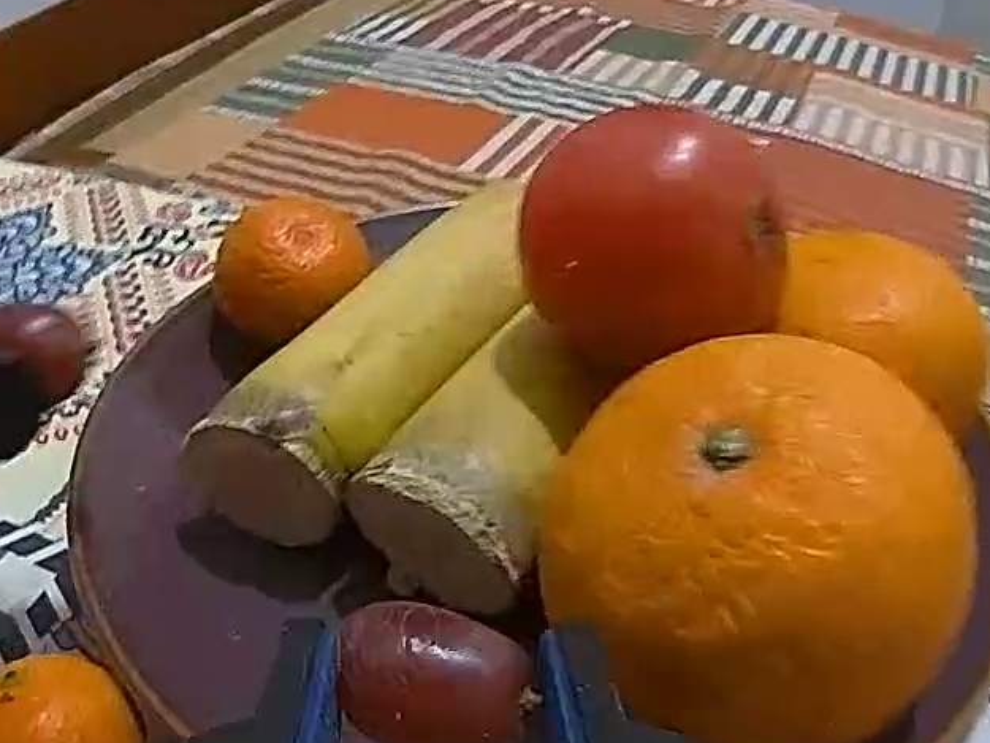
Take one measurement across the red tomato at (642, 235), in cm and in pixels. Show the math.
Real size ≈ 4.5 cm
Edge pixels: (524, 265), (779, 201)
Size in pixels = √((779 − 524)² + (265 − 201)²) = 263 px
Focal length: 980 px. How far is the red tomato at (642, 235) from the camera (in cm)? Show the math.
Depth = focal length × real size / size in pixels = 980 × 4.5 / 263 = 16.8 cm
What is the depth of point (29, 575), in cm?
20.0
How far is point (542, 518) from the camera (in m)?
0.151
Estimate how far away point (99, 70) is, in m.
0.864
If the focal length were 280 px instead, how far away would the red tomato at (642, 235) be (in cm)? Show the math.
Depth = focal length × real size / size in pixels = 280 × 4.5 / 263 = 4.8 cm
